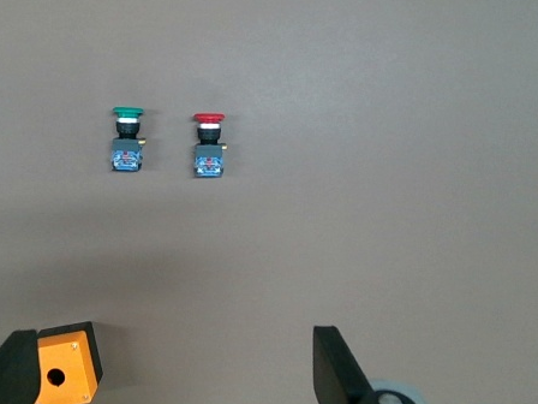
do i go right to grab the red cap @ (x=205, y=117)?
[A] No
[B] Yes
B

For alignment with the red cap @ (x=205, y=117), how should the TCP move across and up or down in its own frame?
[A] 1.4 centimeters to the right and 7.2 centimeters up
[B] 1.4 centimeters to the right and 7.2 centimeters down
A

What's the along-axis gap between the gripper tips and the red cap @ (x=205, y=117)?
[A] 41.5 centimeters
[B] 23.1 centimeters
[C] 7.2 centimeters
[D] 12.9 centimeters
A

